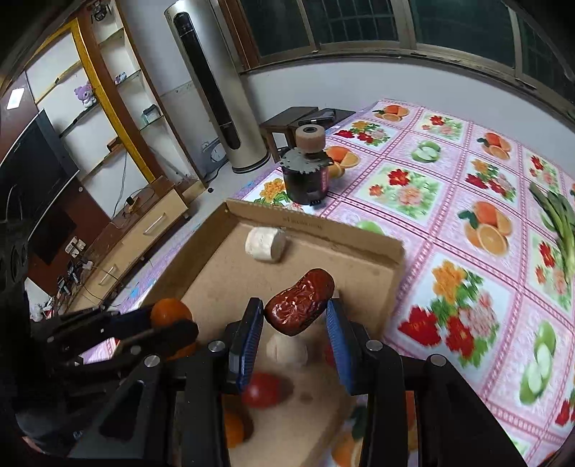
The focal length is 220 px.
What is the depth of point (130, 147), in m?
1.30
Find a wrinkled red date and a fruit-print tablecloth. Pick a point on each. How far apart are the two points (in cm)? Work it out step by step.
Wrinkled red date: at (300, 303), depth: about 11.4 cm
Fruit-print tablecloth: at (467, 252), depth: about 18.0 cm
Gap in the image plane: about 18.1 cm
Depth gap = 18.0 - 11.4 = 6.6 cm
Total distance = sqrt(gap in the image plane^2 + depth gap^2) = sqrt(18.1^2 + 6.6^2) = 19.3 cm
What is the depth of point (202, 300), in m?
0.22
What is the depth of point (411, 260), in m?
0.20
